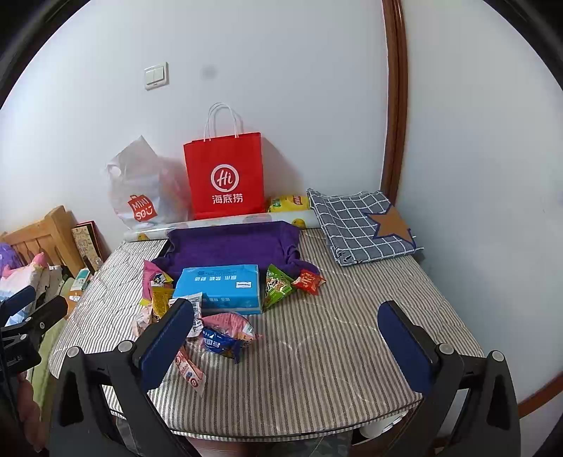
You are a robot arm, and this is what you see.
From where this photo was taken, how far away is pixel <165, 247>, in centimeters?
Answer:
It's 50.9 cm away.
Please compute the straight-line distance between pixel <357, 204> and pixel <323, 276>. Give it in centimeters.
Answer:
It comes to 32.0 cm.
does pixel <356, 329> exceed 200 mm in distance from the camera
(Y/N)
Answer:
Y.
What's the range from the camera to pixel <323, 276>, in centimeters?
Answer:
That's 45.8 cm.
